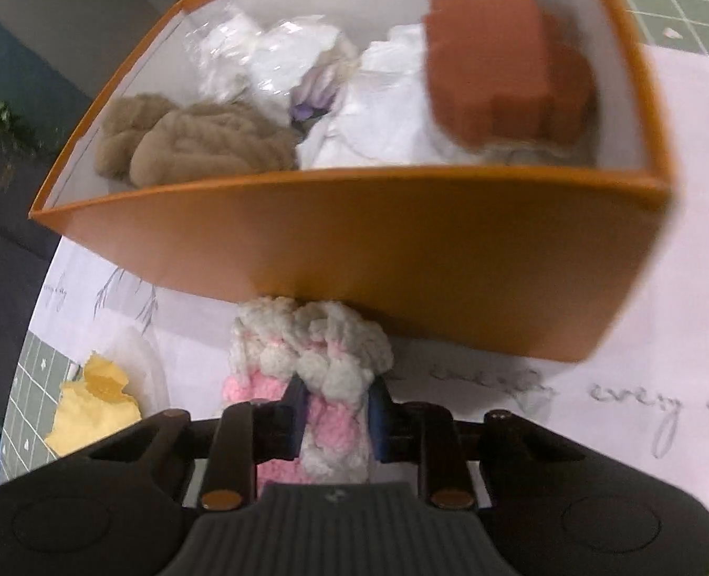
Of the two, the orange box seen at (397, 254) and the point at (175, 19), which one is farther back? -> the point at (175, 19)
Distance from the brown block seen at (501, 70) to the orange box seen at (397, 254)? -> 103 millimetres
please estimate depth for the point at (258, 208) -> 91 millimetres
Estimate the camera's range to the brown block seen at (501, 70). -> 135 millimetres
What is the depth value of the point at (102, 212)? -> 131 millimetres
If you stretched a string from the point at (102, 212) straight to the point at (175, 19), how long would it be? -> 226 millimetres
Looking at this photo, what's the depth of the point at (364, 89)? -> 214 millimetres
